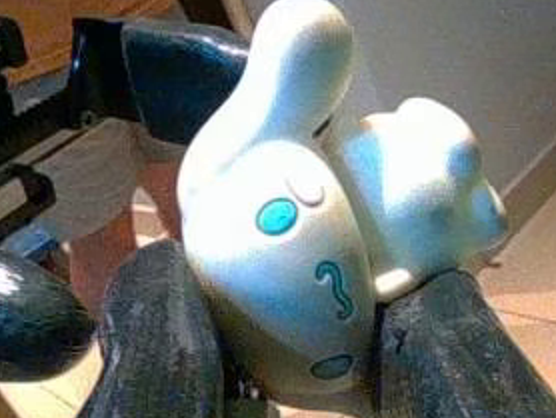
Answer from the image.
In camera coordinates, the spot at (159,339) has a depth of 7.4 centimeters.
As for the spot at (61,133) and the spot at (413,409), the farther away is the spot at (61,133).
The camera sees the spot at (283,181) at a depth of 8.4 centimeters.
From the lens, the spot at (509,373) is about 7.4 centimeters away.
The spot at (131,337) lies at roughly 7.5 centimeters from the camera.
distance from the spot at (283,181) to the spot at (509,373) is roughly 2.9 centimeters
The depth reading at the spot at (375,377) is 9.2 centimeters.
